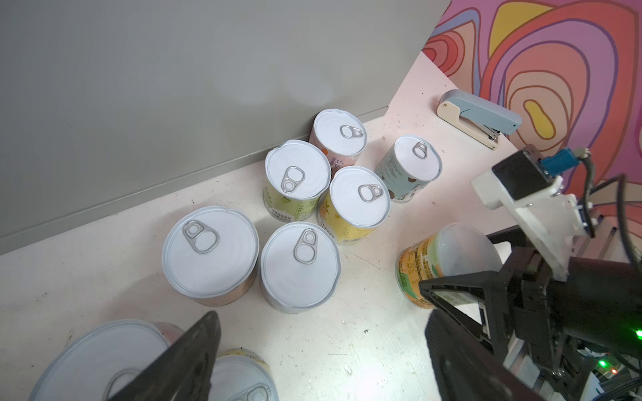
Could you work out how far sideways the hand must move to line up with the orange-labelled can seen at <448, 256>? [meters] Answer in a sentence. The arm's lateral step to align the jaws with the orange-labelled can seen at <448, 256> is 0.128 meters to the right.
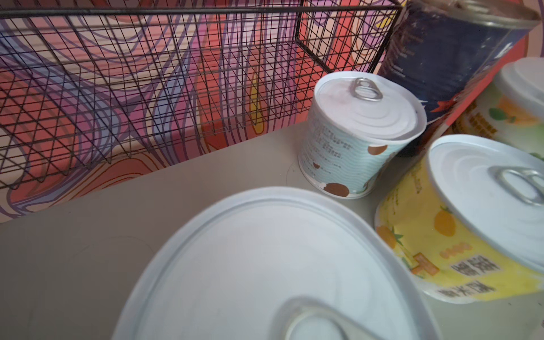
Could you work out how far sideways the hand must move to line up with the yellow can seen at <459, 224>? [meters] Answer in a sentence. The arm's lateral step to align the jaws with the yellow can seen at <459, 224> is 0.083 meters to the right.
